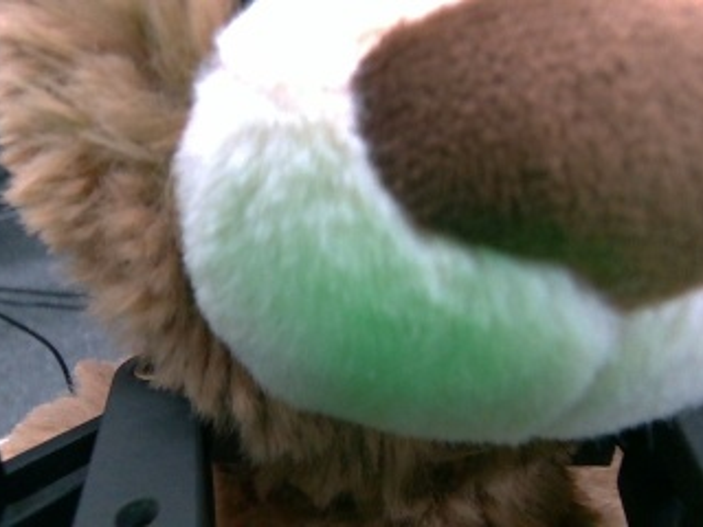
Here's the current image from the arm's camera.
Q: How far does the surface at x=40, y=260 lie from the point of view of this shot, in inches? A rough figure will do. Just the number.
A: 61
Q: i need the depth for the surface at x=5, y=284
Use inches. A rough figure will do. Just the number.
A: 56
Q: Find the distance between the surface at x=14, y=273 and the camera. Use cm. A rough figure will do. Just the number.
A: 147
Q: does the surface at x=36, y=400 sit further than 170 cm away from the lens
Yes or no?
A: no
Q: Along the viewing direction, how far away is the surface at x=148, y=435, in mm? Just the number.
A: 64
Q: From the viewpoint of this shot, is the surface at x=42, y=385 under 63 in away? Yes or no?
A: yes
